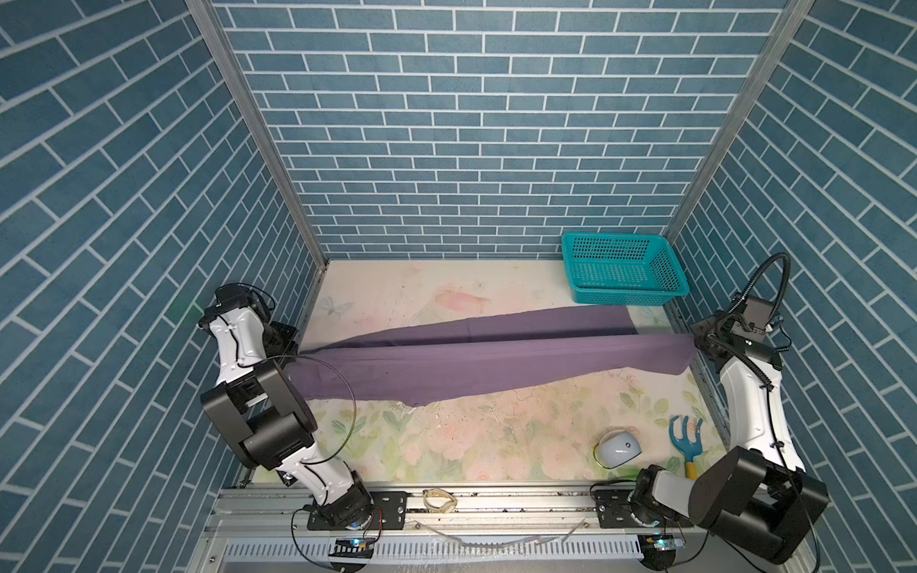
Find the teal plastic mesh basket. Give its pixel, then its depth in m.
(599, 269), 1.225 m
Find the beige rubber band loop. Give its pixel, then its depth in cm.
(448, 504), 75.2 cm
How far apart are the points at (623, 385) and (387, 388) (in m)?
0.636
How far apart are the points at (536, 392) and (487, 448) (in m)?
0.192
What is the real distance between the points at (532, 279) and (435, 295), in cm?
33.5
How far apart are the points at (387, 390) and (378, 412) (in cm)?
5.6
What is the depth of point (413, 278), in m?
1.191
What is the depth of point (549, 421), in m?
0.881
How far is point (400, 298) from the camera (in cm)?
113.0
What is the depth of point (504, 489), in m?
0.795
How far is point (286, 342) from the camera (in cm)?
76.7
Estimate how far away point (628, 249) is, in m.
1.206
